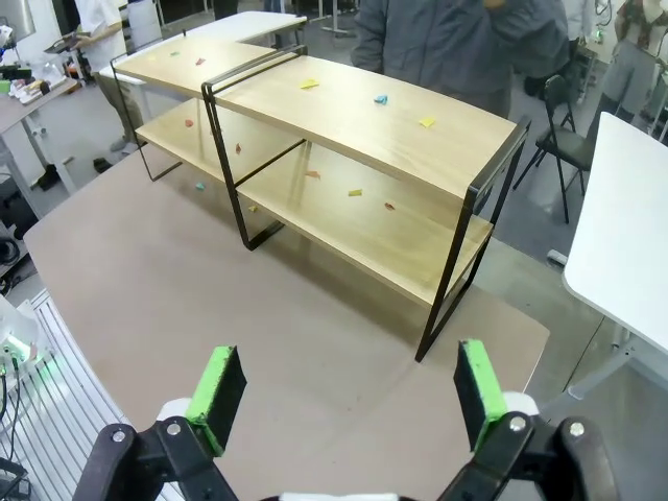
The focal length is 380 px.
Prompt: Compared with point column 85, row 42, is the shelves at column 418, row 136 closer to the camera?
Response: yep

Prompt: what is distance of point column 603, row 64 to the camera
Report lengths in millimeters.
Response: 3141

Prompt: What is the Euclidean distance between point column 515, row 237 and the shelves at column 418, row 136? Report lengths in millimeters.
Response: 1655

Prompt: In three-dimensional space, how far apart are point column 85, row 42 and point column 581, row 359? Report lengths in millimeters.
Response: 3178

